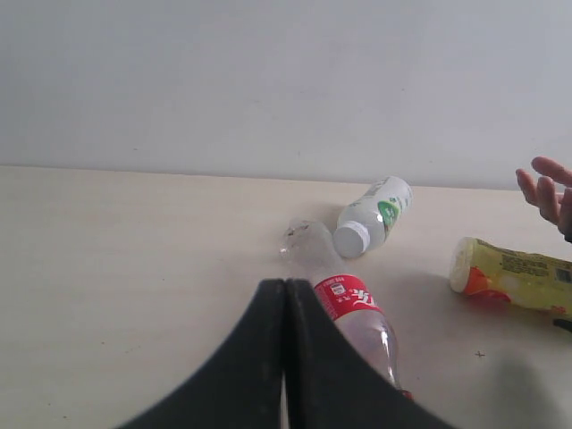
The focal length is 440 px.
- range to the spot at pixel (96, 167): 67.6 cm
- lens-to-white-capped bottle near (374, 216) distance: 53.3 cm
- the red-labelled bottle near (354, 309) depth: 36.2 cm
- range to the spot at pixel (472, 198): 76.0 cm
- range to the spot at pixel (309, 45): 64.3 cm
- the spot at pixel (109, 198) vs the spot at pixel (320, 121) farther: the spot at pixel (320, 121)
